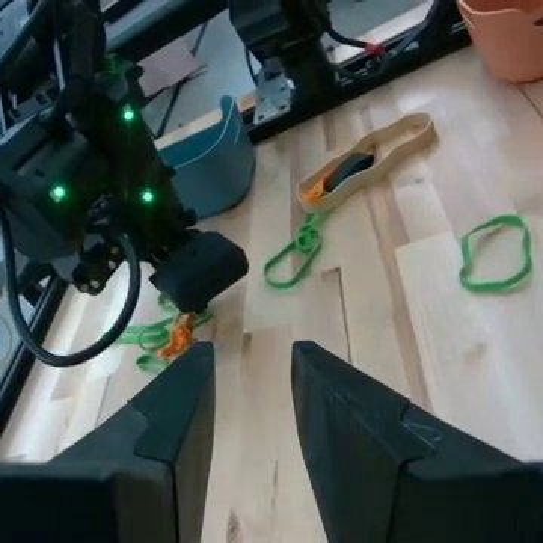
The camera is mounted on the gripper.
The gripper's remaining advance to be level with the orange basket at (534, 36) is 34.5cm.
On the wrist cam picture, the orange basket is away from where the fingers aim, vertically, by 10.5cm up.
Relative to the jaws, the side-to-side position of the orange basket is 25.6cm right.
